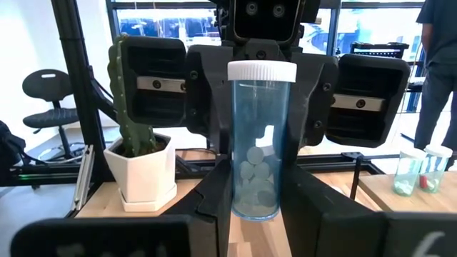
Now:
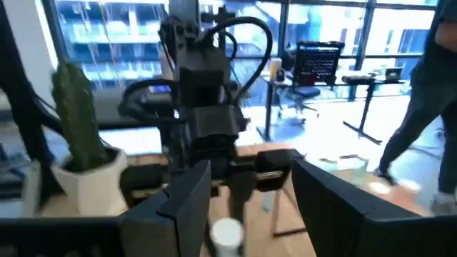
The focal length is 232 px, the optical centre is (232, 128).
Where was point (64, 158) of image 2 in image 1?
[116, 141]
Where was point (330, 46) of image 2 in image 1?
[390, 47]
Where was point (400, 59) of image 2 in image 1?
out of view
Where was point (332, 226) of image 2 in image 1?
on the gripper
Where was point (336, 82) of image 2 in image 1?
hidden
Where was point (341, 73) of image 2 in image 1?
hidden
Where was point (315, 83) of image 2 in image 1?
hidden
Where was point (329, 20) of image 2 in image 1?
[382, 26]
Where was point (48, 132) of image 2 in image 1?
[102, 117]
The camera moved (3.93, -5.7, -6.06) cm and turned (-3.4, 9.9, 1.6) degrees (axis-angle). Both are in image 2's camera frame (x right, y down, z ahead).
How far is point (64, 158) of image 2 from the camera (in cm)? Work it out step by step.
In image 1: (116, 141)
Lens distortion: small
Corrected for the turn = (116, 141) rotated by (3.4, -9.9, -1.6) degrees = (61, 132)
Shift in y = 132 - 158 = -26 px
Pixels from centre = 132 - 128 = 4 px
Depth = (focal length · move down - pixels from centre · move ahead) / shift = (232 · (-5.7) - 4 · (-6.06)) / (-26) = (-1322.4 - (-24.24)) / (-26) = -1298.16 / (-26) = 49.9 cm
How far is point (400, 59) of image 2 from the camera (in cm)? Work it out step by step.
In image 1: out of view, so can't triangulate
Depth ≈ 407.9 cm
